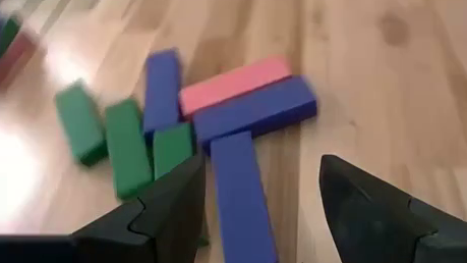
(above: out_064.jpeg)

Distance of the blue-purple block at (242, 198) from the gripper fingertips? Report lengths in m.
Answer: 0.068
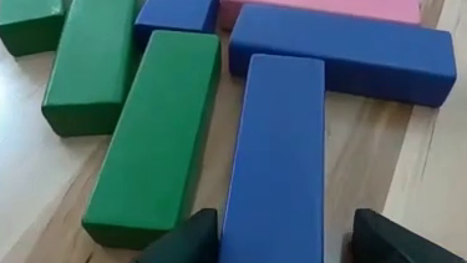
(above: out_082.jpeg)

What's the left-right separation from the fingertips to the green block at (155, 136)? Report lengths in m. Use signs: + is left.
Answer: +0.037
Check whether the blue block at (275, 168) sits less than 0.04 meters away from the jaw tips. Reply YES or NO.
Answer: YES.
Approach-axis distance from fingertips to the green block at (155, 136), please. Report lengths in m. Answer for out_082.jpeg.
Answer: 0.010
